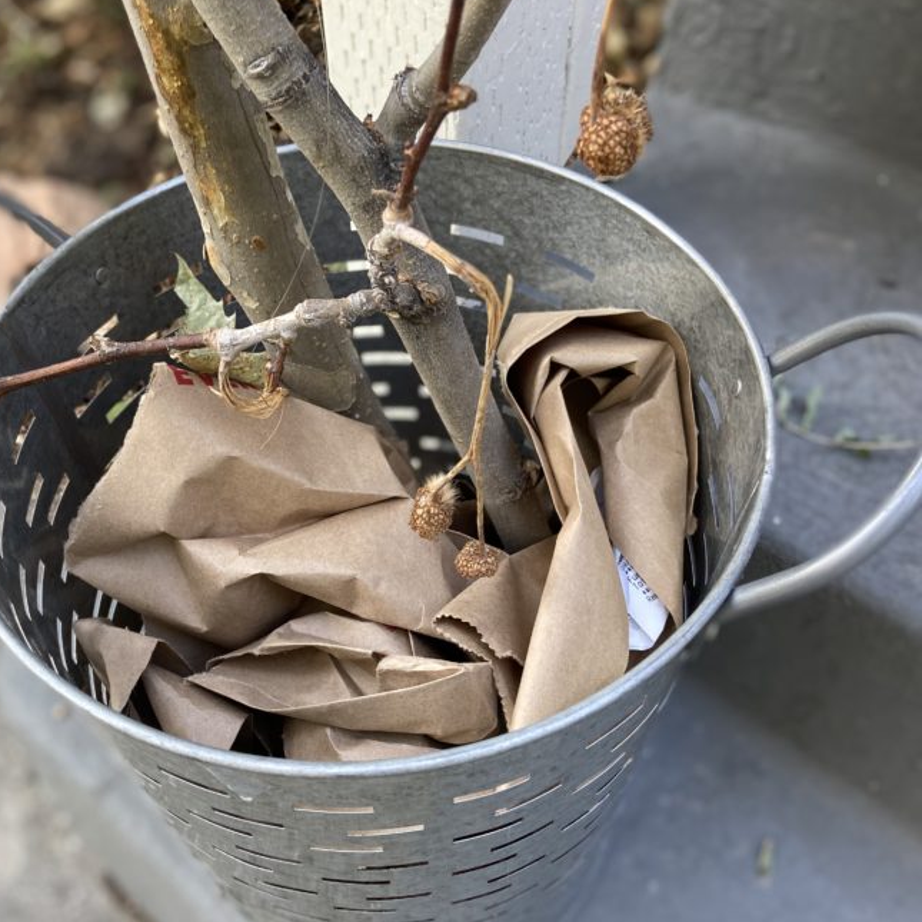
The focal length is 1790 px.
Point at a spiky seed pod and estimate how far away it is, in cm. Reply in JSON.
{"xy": [613, 130], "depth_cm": 57.9}
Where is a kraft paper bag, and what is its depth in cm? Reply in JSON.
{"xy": [635, 471], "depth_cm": 71.9}
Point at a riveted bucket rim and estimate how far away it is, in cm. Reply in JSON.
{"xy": [436, 758], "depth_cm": 57.8}
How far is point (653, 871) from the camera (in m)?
0.94
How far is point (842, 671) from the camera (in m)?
0.89
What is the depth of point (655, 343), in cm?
71.7
